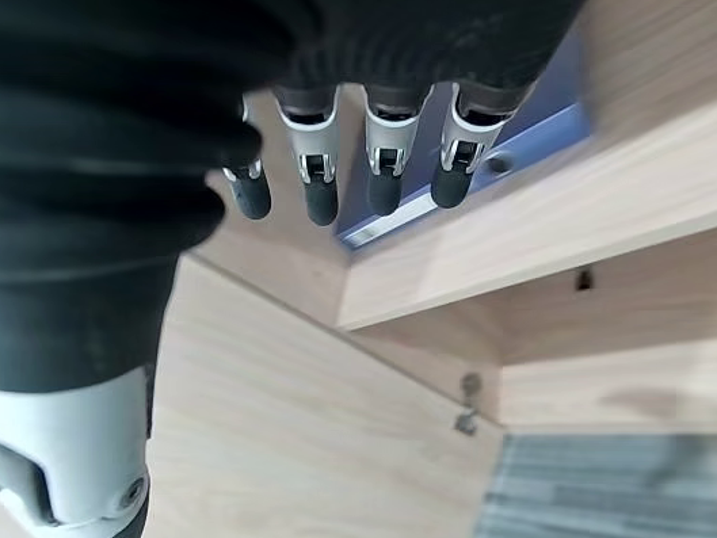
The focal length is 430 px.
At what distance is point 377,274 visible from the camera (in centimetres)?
52.3

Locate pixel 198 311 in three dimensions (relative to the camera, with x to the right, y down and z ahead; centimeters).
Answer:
(-16.5, 4.3, 42.2)

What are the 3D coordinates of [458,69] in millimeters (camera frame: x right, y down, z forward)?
(17, -35, 82)

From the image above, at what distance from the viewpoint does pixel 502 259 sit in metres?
0.40

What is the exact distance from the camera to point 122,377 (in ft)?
0.19

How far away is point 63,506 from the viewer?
60mm

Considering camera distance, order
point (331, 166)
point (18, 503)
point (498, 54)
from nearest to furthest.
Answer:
point (18, 503) → point (498, 54) → point (331, 166)

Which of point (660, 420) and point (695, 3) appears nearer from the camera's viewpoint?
point (695, 3)

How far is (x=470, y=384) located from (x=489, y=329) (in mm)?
98

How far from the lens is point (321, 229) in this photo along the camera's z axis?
22.31 inches

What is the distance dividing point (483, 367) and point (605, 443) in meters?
0.19

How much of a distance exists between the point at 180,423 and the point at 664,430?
2.008ft

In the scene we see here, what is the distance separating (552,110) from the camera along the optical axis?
1.287 ft

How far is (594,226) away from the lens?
35.0 centimetres

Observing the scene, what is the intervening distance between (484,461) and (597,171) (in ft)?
1.67

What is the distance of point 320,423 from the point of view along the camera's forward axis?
0.51 metres

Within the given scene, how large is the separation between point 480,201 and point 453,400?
0.34 metres

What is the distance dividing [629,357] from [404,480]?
1.173ft

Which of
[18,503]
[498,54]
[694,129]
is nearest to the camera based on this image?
[18,503]

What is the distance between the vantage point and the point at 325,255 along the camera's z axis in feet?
1.83

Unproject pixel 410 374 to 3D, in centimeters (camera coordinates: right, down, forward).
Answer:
(7.3, 15.0, 60.6)

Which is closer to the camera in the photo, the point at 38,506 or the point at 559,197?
the point at 38,506

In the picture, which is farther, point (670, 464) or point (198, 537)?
point (670, 464)
